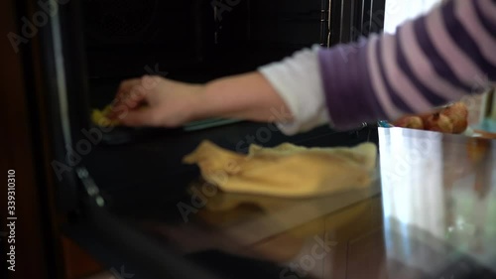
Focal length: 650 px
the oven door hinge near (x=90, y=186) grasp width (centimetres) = 2.0
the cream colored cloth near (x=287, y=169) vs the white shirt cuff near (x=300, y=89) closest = white shirt cuff
